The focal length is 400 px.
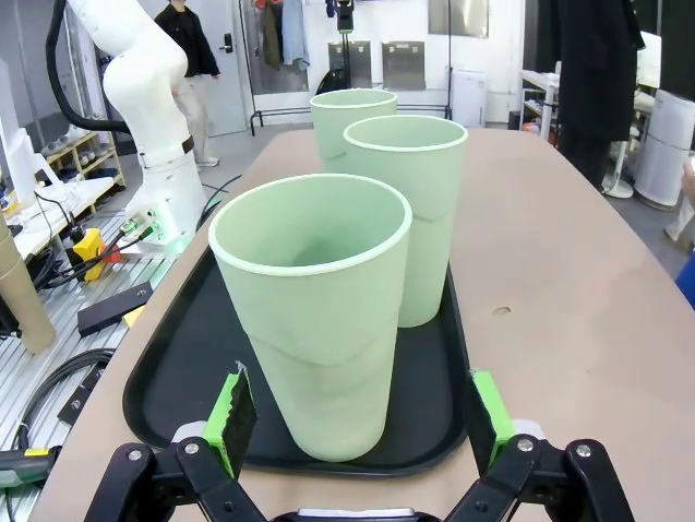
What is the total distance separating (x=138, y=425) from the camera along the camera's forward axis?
245 millimetres

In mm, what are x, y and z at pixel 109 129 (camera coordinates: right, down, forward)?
(-483, -271, 674)

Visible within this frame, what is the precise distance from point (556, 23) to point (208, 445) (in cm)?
250.7

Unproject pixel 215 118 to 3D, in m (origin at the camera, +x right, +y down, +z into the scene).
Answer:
(-1.431, -1.551, 3.954)

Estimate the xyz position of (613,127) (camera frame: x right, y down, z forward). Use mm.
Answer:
(1351, -694, 1618)

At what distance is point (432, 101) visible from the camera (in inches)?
147.86

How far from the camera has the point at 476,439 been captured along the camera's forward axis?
111 millimetres

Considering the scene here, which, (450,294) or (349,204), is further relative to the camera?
(450,294)

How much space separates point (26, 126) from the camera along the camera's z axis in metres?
2.294

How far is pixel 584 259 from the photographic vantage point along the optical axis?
0.393 meters

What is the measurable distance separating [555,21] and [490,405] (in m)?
2.473

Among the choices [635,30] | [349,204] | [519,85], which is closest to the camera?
[349,204]

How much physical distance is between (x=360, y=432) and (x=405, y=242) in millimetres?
123

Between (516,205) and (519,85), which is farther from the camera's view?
(519,85)

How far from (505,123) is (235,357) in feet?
13.750

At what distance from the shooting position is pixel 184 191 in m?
0.718

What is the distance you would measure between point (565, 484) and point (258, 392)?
0.235 m

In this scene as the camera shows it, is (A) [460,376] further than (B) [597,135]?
No

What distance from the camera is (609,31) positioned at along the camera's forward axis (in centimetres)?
136.5

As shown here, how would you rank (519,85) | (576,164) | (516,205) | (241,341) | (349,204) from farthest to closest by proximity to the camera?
(519,85) > (576,164) > (516,205) > (241,341) > (349,204)

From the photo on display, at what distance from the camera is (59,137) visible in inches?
97.85

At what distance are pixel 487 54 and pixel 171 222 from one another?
373.0 cm

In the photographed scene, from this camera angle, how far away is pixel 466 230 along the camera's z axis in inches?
17.84
